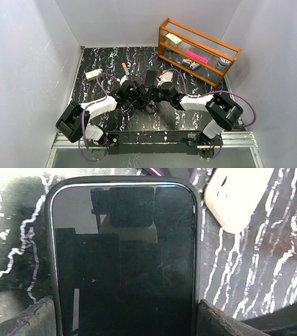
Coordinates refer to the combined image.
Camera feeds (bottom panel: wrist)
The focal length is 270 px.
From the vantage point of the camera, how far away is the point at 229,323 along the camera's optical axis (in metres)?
0.105

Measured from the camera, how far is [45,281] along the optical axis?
0.551 ft

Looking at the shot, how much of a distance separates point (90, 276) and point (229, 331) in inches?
2.82

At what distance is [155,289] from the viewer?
138mm

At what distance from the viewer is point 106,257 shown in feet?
0.438

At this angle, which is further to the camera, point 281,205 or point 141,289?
point 281,205

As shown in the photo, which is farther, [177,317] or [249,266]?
[249,266]

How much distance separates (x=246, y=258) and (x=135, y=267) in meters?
0.251

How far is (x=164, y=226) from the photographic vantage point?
0.437 ft

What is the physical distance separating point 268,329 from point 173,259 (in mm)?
95

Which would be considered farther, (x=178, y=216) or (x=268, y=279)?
(x=268, y=279)

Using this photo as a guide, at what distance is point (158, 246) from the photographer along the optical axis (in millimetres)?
135

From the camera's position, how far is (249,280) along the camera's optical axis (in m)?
0.371

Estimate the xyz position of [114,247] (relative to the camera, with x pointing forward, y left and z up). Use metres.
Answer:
(0.133, 0.017, 0.002)

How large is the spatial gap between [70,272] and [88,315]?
0.025 m

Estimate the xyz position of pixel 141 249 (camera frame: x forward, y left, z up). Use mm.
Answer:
(134, 4, 1)

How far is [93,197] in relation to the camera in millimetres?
128
